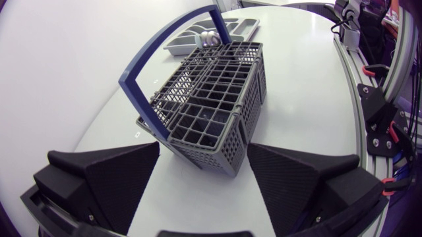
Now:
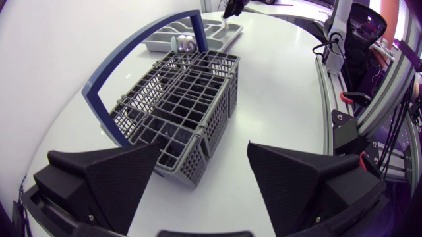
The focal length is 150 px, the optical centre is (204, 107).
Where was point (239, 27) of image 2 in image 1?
[255, 21]
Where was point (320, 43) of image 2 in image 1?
[335, 24]
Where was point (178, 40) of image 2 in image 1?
[201, 37]
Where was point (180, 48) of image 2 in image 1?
[204, 44]
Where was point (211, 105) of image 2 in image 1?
[244, 86]
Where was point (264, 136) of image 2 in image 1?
[297, 118]
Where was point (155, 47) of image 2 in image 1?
[178, 51]
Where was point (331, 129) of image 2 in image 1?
[359, 102]
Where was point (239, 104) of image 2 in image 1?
[269, 91]
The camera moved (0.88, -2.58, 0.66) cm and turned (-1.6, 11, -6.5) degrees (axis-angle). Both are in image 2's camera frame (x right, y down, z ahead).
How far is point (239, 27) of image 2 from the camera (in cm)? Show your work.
In image 1: (255, 21)
Lens distortion: too large to triangulate
Depth ≈ 58.0 cm
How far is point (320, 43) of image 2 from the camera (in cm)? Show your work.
In image 1: (335, 24)
Lens distortion: too large to triangulate
Depth ≈ 50.8 cm
